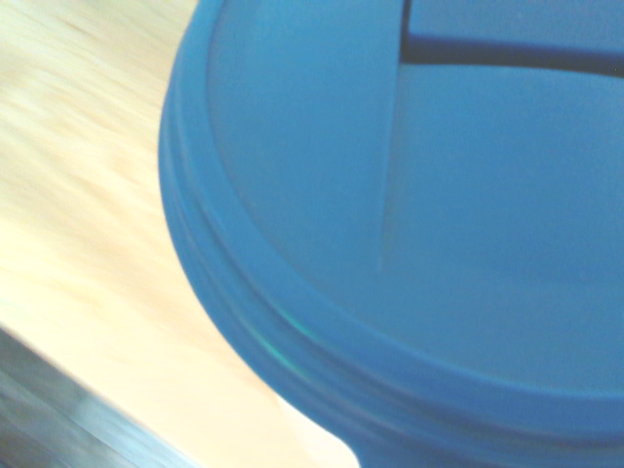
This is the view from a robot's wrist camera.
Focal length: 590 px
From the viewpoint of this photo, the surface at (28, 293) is 35.5 centimeters away.
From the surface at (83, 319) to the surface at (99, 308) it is 1.1 centimeters.
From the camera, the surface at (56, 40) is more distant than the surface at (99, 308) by 5.5 centimeters.
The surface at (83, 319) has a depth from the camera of 35.4 centimeters.
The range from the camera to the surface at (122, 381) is 34.6 centimeters.
